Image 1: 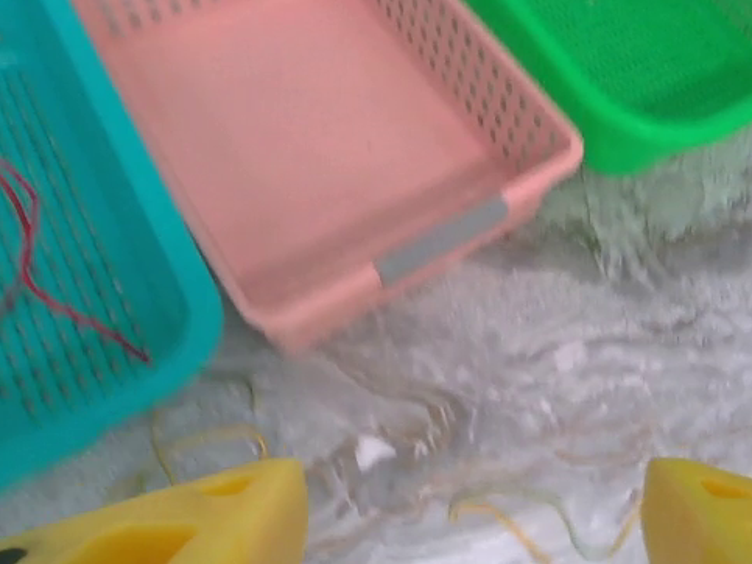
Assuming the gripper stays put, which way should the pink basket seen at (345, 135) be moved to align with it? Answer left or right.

right

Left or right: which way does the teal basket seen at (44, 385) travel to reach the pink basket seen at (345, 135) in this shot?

right

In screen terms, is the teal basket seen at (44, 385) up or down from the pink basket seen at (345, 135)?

down

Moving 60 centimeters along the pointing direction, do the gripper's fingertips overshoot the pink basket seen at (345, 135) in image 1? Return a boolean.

true

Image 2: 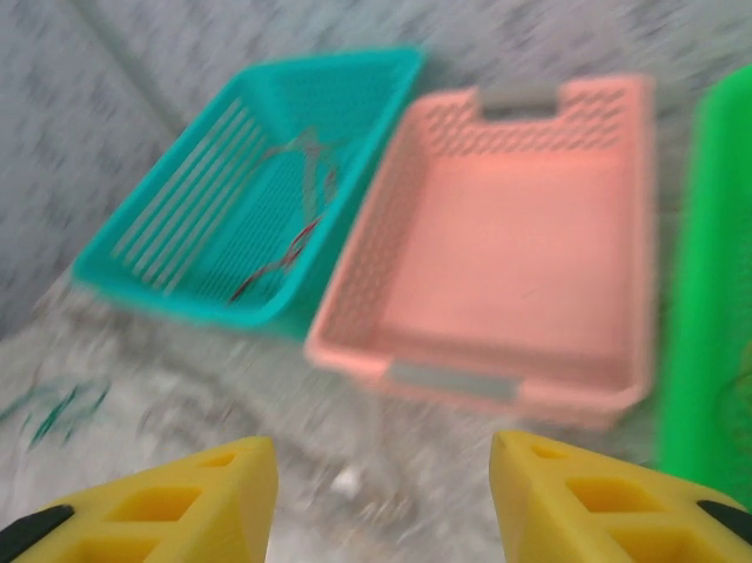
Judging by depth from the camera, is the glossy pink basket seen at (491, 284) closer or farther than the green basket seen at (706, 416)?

farther

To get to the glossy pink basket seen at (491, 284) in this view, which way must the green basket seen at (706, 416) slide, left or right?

left

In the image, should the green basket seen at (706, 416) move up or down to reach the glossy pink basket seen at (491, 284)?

up

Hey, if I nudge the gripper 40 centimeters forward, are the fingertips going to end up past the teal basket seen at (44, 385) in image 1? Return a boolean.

true

